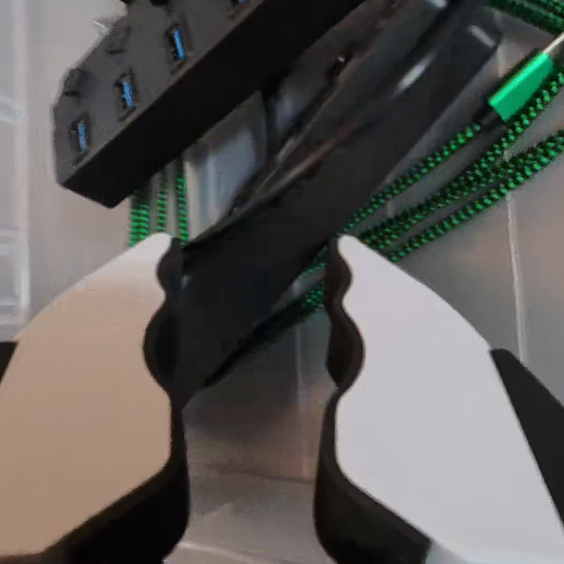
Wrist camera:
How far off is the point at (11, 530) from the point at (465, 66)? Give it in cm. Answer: 13.1
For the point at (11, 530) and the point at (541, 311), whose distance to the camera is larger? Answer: point at (541, 311)
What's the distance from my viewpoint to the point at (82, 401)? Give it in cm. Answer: 8.2
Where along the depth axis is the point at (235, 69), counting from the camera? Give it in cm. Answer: 14.4
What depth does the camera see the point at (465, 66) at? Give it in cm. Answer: 13.7
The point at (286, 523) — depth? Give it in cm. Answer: 19.0
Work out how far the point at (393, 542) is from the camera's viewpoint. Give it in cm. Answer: 6.9
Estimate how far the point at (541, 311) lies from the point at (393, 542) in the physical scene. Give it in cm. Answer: 10.7
